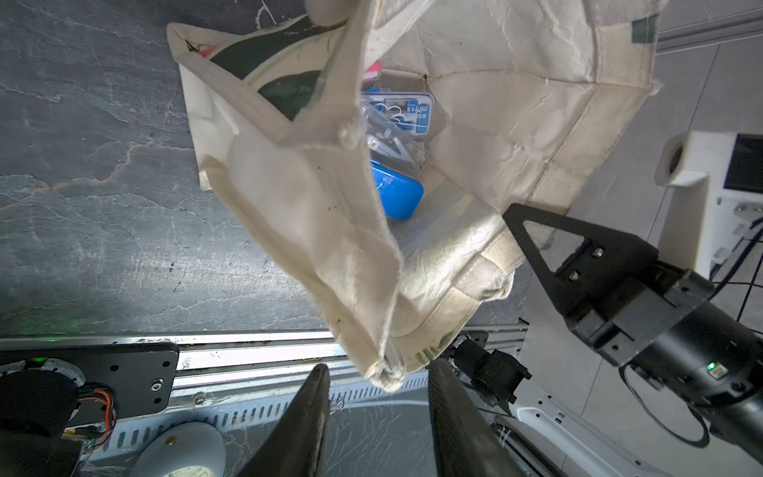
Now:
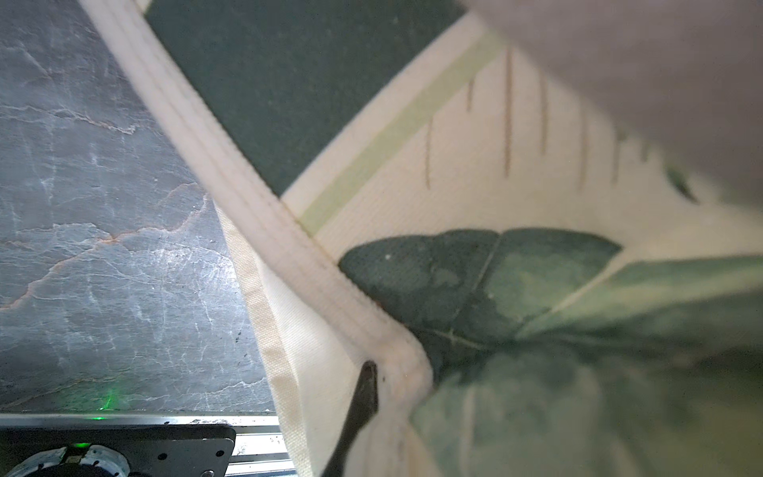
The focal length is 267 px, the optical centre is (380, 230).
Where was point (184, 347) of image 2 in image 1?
[124, 277]
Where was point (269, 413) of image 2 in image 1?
[207, 332]
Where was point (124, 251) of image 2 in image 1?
[60, 197]
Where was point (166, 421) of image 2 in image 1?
[114, 341]
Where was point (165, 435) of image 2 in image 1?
[115, 350]
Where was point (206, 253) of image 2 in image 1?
[135, 198]
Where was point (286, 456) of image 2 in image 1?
[227, 369]
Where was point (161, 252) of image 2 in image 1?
[94, 197]
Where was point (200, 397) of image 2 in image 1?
[143, 319]
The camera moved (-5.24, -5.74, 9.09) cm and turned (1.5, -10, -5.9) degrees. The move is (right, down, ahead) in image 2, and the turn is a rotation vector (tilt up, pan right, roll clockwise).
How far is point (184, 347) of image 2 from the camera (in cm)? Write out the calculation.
Same point in image 1: (124, 277)
Lens distortion: small
Without the rotation = (124, 277) rotated by (-1.5, 10, 5.9) degrees = (197, 257)
Parallax in y = 257 - 347 = -90 px
Pixels from centre = 257 - 230 = 27 px
Depth = (focal length * move down - pixels from centre * move ahead) / parallax = (267 * (-5.74) - 27 * 9.09) / (-90) = (-1532.58 - 245.43) / (-90) = -1778.01 / (-90) = 19.8 cm
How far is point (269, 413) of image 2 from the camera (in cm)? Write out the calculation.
Same point in image 1: (207, 332)
Lens distortion: small, but non-square pixels can throw off triangulation
Estimated depth: about 24.5 cm
